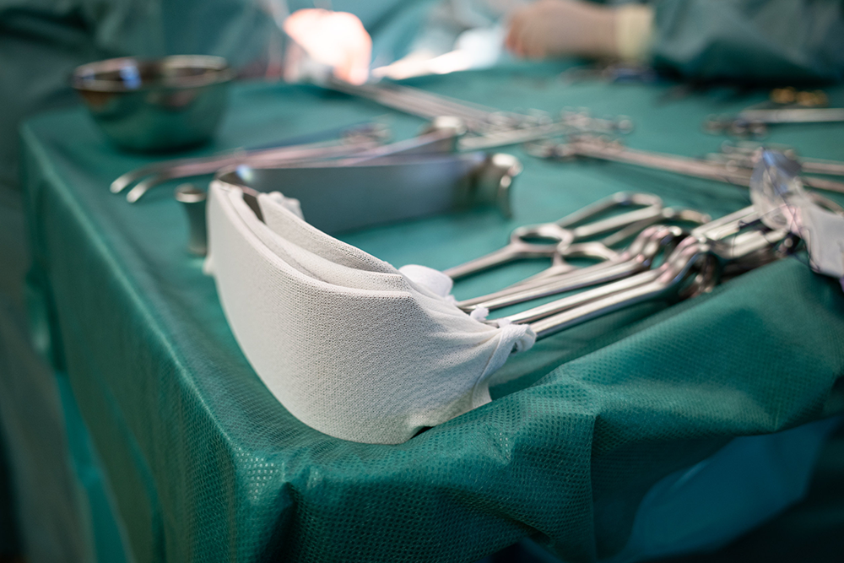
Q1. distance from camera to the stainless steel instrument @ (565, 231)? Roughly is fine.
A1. The camera is 394 millimeters from the stainless steel instrument @ (565, 231).

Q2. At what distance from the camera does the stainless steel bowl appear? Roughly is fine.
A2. Approximately 514 millimeters.

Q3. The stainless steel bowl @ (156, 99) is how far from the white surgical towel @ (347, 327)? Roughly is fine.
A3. It's about 344 millimeters.

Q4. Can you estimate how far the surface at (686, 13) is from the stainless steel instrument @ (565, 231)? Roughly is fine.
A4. Approximately 504 millimeters.

